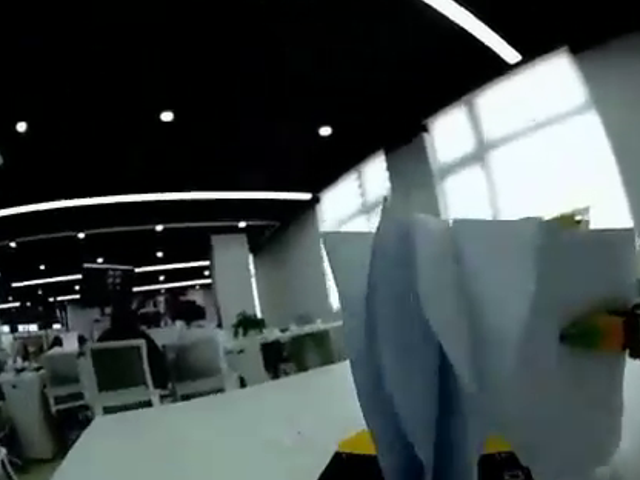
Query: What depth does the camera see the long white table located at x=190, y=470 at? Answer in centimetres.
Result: 38
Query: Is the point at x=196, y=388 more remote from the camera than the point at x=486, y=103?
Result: no
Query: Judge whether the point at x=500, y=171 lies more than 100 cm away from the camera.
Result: yes
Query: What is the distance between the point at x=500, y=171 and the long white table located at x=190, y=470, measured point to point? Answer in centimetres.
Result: 291
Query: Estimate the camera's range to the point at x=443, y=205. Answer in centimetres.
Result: 304
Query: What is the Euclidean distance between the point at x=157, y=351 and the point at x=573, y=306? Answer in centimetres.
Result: 234
